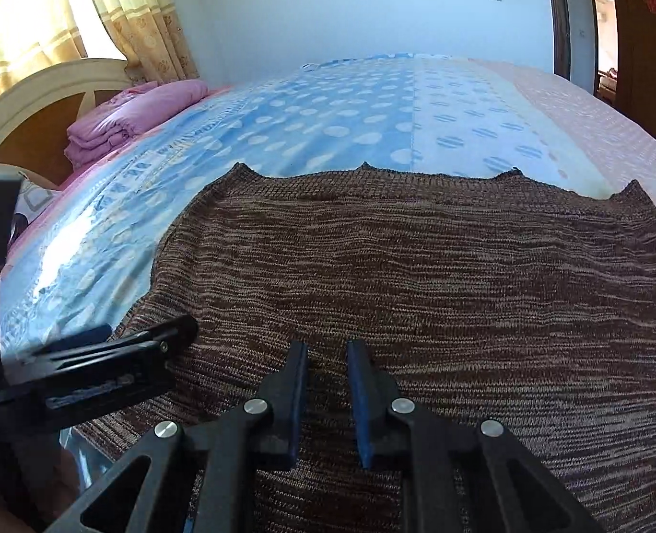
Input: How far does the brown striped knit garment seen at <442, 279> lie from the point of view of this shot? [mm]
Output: Around 139 millimetres.
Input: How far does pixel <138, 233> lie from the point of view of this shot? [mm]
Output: Around 271 millimetres.
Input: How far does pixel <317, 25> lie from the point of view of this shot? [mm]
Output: Around 1517 millimetres.
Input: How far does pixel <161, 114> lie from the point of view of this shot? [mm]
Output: Around 854 millimetres.
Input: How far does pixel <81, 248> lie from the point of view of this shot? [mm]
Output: Around 282 millimetres.
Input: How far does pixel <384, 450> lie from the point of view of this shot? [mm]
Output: Around 60 millimetres.
